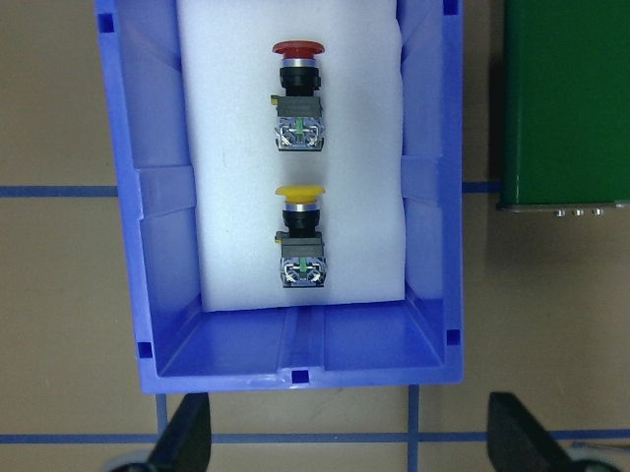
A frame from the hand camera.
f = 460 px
Operator: From where the camera sits, does the spot at <66, 357> lie nearer than the spot at <409, 18>?
Robot: no
Operator: Please compare the spot at <547, 155> and the spot at <447, 45> and say which is nearer to the camera.
Robot: the spot at <447, 45>
Operator: The spot at <447, 45> is how far from the spot at <66, 357>? No need to be exact.
Robot: approx. 41 centimetres
Operator: I wonder if the spot at <379, 341> is further away from the camera than the spot at <115, 256>.
Robot: no
